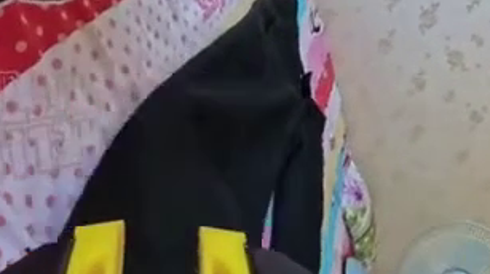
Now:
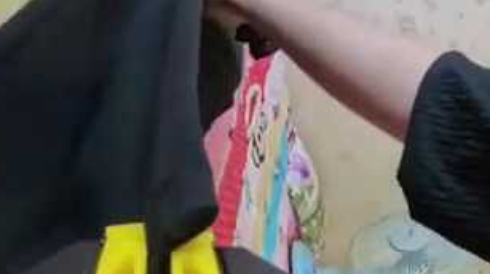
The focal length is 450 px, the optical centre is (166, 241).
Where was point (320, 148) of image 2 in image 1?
[372, 170]
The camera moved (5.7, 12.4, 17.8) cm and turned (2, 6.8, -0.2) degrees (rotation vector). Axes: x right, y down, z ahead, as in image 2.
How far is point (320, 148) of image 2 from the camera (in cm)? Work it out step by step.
In image 1: (372, 170)
Lens distortion: too large to triangulate
Depth by eye ≈ 163.0 cm
